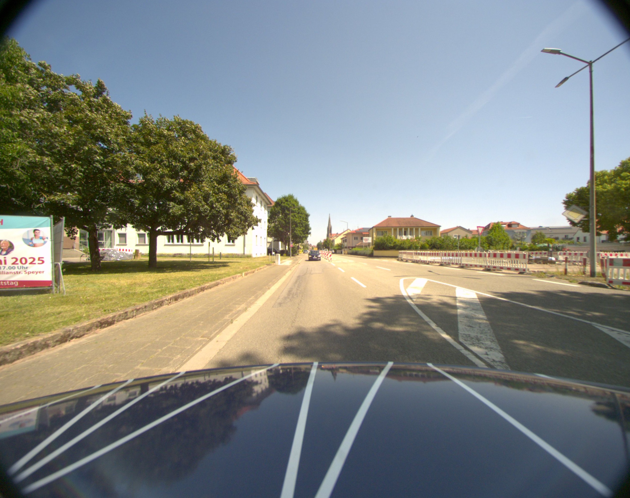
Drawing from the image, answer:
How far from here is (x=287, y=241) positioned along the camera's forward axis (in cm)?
4590

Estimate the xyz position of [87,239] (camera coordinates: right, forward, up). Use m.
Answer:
(-13.79, 13.35, 0.74)

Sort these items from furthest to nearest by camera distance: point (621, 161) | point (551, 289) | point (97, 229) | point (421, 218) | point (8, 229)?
1. point (421, 218)
2. point (621, 161)
3. point (97, 229)
4. point (551, 289)
5. point (8, 229)

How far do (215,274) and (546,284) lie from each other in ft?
47.8

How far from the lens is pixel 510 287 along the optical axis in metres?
8.33

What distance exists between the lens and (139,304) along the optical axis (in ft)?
17.3

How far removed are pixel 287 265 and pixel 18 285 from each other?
16.4 meters

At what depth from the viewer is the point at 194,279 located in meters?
9.57

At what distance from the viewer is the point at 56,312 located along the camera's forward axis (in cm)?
467

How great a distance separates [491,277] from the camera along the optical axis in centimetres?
1078

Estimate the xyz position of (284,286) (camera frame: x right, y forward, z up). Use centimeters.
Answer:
(-143, 1013, -161)

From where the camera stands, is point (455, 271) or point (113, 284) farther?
point (455, 271)

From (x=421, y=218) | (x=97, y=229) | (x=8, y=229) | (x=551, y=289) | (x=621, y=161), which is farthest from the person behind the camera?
(x=421, y=218)

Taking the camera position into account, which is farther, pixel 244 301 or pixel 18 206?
pixel 18 206

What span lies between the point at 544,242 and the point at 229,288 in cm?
6279

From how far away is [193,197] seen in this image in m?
10.9

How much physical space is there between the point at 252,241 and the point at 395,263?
1970 cm

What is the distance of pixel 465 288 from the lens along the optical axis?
27.4 feet

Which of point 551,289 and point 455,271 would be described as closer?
point 551,289

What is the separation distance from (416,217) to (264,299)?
56.7 metres

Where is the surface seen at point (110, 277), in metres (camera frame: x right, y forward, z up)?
(-10.09, 10.85, -1.29)

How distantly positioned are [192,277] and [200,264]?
31.7 feet

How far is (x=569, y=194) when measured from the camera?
1151 inches
